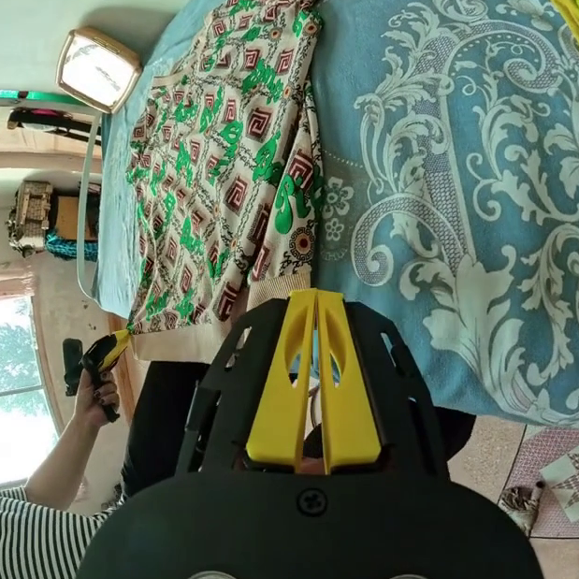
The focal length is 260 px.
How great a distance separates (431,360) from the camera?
185mm

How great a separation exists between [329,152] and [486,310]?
0.683 ft

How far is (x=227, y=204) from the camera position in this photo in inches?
12.80

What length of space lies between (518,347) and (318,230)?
0.672 feet

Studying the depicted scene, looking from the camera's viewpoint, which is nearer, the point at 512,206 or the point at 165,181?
the point at 512,206

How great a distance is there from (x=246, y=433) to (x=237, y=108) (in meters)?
0.391

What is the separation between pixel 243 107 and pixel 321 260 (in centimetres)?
24.6

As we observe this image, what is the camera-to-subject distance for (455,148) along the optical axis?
0.169 meters

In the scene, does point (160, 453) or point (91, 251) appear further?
point (91, 251)

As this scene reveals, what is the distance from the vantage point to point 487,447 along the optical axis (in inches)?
23.67

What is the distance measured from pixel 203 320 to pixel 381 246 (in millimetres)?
246

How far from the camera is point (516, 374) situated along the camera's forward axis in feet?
0.454

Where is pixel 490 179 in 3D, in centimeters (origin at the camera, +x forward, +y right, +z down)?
(15.1, 14.9, -8.5)

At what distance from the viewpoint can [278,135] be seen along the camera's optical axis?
262 mm

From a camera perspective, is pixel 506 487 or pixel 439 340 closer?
pixel 439 340

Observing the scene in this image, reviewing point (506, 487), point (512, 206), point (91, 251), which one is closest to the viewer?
point (512, 206)

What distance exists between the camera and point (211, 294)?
0.342 m

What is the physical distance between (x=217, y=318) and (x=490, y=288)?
0.922 ft

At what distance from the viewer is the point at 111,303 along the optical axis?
2.986 ft

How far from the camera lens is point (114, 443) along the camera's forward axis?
3.301 metres

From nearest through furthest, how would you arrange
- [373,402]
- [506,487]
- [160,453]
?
[373,402] < [160,453] < [506,487]

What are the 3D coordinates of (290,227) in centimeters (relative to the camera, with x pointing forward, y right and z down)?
(25.6, 0.1, -6.1)

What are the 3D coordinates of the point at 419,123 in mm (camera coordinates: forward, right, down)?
(187, 111, -148)
